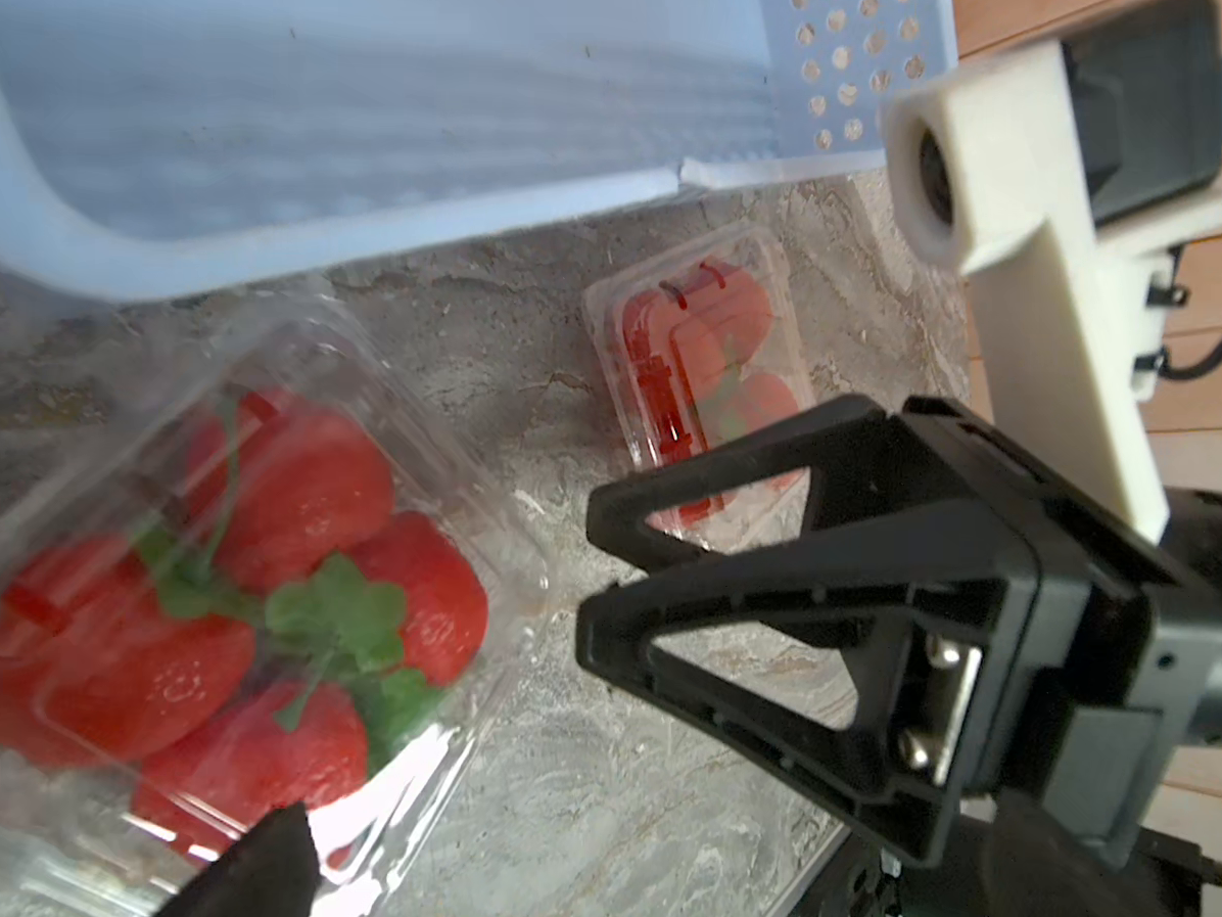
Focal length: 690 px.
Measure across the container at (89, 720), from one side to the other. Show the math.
True span ≈ 12.3 cm
Opposite edges: (17, 505), (460, 772)
Apparent span = sqrt((460 - 17)^2 + (772 - 505)^2) = 517 px
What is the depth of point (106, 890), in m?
0.139
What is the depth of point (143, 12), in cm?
14.8
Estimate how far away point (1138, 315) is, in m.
0.122
